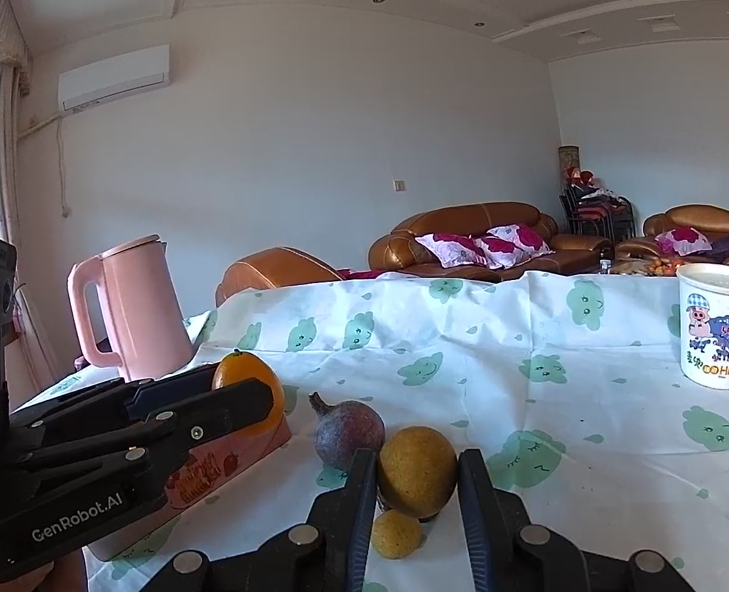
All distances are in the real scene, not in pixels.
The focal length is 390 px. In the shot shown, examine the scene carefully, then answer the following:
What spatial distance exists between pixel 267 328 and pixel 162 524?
14.87 inches

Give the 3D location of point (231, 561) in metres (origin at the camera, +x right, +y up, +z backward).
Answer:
(-0.032, -0.057, -0.067)

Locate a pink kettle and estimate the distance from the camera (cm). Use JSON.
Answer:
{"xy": [130, 309], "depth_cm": 51.5}

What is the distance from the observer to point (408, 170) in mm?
3147

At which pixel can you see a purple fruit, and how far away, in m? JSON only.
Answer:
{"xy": [348, 435], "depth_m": 0.228}

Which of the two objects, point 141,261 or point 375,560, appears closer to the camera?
point 375,560

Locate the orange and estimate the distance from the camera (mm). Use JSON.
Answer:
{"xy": [240, 372], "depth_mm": 163}

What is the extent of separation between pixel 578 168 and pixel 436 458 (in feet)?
16.29

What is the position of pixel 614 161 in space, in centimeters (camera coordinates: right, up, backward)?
(276.7, 169.3, -358.7)

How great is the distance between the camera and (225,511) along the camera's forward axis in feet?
0.71

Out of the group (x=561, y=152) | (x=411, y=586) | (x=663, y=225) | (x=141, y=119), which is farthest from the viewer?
(x=561, y=152)

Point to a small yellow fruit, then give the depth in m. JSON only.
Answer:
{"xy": [395, 533], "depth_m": 0.159}

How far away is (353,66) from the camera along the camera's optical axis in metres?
2.81

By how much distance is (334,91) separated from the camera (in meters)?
2.77

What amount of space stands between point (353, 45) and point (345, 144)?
96.2 cm

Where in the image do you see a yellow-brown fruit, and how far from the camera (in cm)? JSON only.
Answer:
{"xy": [417, 473], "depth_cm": 10.1}

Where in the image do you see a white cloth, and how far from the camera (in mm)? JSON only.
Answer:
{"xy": [630, 463], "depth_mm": 179}

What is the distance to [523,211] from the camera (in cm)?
347.7

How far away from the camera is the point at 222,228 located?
97.80 inches

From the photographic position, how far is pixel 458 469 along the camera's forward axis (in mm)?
106

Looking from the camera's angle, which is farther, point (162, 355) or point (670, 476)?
point (162, 355)

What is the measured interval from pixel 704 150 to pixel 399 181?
3.19 metres

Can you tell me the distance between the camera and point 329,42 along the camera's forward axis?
8.842 feet
